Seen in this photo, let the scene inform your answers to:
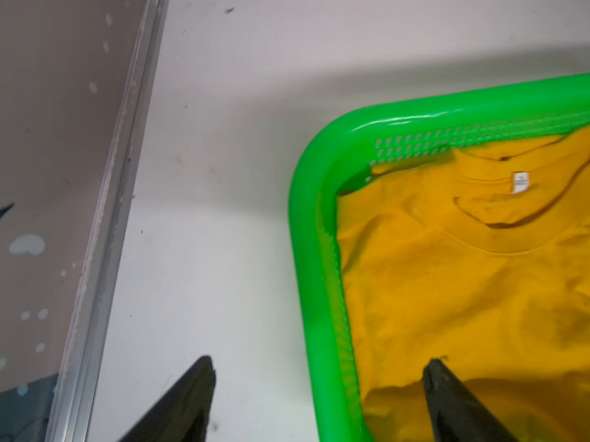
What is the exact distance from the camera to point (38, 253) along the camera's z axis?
276mm

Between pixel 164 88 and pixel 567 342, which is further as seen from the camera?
pixel 164 88

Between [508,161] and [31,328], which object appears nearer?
[508,161]

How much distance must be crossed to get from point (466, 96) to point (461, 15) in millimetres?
188

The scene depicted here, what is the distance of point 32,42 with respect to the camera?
25.7cm

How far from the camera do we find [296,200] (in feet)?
0.566

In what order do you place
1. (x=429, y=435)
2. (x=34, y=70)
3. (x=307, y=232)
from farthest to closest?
(x=34, y=70)
(x=429, y=435)
(x=307, y=232)

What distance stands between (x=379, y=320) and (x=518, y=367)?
0.112 m

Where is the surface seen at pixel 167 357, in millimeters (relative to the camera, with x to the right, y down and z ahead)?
(-108, 110, 251)

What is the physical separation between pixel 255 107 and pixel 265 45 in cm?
7.2

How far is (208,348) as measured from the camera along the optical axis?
0.249 m

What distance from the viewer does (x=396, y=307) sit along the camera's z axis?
0.215 meters

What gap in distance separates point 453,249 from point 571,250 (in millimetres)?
100

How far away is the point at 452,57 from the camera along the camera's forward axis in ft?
0.929

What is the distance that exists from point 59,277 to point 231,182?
0.190 m

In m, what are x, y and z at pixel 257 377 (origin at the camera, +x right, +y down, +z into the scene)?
(-0.031, 0.125, 0.241)

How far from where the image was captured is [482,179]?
0.209 metres

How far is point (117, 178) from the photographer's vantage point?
303mm

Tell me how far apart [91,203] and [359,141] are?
0.977 ft

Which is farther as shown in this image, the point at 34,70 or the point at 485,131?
the point at 34,70

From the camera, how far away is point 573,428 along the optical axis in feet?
0.578

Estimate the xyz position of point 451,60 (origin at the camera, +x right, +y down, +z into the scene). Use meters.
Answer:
(0.173, -0.166, 0.283)

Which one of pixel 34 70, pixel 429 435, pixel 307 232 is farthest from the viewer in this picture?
pixel 34 70
